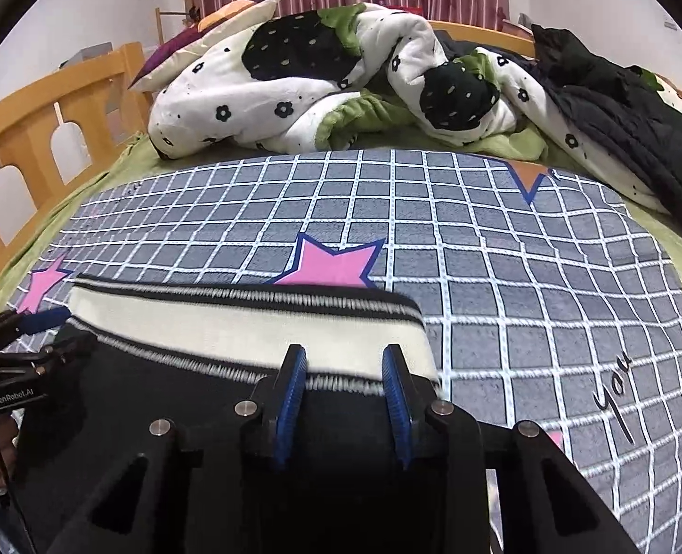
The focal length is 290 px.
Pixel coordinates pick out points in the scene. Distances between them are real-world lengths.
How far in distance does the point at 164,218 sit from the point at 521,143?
1.885 ft

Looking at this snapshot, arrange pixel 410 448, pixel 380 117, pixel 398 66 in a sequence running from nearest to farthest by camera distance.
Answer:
1. pixel 410 448
2. pixel 398 66
3. pixel 380 117

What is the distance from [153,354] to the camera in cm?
13.1

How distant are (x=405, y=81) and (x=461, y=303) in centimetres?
29.7

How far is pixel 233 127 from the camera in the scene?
1.227ft

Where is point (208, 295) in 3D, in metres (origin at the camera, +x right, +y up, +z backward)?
(-0.069, -0.009, -0.140)

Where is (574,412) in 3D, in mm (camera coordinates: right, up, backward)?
(154, -89, -128)

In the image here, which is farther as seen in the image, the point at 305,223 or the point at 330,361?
the point at 305,223

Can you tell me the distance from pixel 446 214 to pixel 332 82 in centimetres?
26.8

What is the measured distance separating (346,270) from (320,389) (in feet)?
0.435

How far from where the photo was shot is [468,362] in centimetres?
16.8

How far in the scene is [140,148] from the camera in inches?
26.29

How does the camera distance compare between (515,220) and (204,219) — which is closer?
(515,220)

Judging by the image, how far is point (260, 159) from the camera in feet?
1.243

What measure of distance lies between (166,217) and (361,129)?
302mm

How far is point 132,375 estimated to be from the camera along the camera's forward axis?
127 mm

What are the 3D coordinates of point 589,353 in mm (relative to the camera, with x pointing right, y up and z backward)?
(188, -58, -154)

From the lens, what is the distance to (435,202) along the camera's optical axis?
287 millimetres

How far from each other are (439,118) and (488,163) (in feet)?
0.340

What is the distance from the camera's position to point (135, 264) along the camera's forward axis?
0.882 ft

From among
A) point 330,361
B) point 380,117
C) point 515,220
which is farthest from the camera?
point 380,117

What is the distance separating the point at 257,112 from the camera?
0.355 meters
